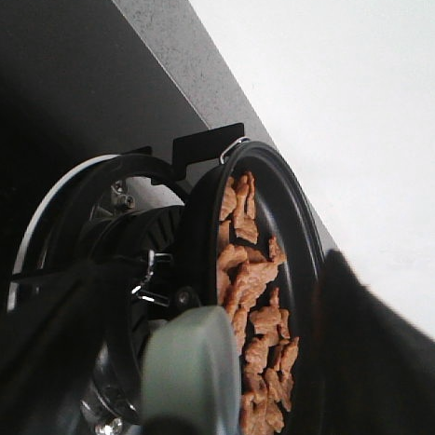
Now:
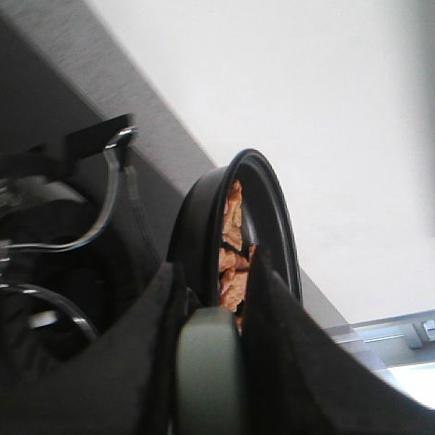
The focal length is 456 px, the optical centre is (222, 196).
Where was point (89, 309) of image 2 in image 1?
hidden
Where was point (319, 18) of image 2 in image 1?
[431, 34]
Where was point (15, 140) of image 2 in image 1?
[130, 140]
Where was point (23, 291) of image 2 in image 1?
[144, 295]
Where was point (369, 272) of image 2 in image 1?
out of view
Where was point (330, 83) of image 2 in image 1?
[431, 102]
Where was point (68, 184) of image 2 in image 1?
[173, 188]
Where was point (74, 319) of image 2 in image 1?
hidden
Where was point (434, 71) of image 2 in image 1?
out of view
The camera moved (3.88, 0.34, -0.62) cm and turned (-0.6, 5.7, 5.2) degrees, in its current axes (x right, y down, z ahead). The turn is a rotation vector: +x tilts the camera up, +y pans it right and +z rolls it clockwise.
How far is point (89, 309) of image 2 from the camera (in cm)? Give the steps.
Same point in image 1: hidden, so can't triangulate
Estimated depth ≈ 25.5 cm
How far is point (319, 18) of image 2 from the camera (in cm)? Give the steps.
Same point in image 1: (431, 34)
Lens distortion: small
With the camera's turn undone = (431, 34) rotated by (0.6, -5.7, -5.2) degrees = (364, 19)
Disparity in x = 364 - 319 = 45 px
Pixels from centre = 364 - 222 = 142 px
Depth = (focal length · move right - pixels from centre · move ahead) / disparity = (456 · 3.88 - 142 · (-0.62)) / 45 = (1769.28 - (-88.04)) / 45 = 1857.32 / 45 = 41.3 cm
